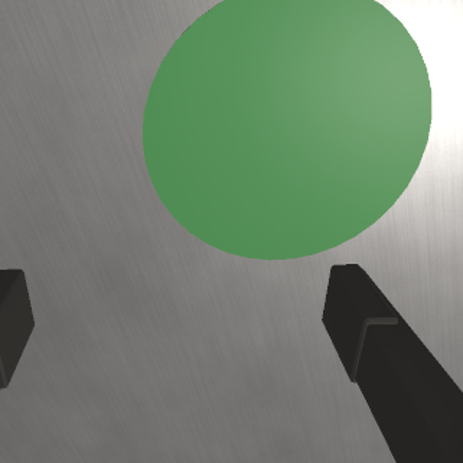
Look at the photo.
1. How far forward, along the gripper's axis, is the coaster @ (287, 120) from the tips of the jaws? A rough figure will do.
4 centimeters
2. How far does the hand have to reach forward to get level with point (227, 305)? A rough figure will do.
4 centimeters
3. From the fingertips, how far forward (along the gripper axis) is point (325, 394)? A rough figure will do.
4 centimeters
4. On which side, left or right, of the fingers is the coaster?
right
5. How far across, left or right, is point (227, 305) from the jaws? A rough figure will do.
right by 2 centimeters
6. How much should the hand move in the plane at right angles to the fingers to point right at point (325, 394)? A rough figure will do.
right by 7 centimeters / down by 9 centimeters
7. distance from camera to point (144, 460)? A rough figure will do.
21 centimeters
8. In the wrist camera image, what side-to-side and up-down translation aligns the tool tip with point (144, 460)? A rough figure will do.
left by 2 centimeters / down by 14 centimeters
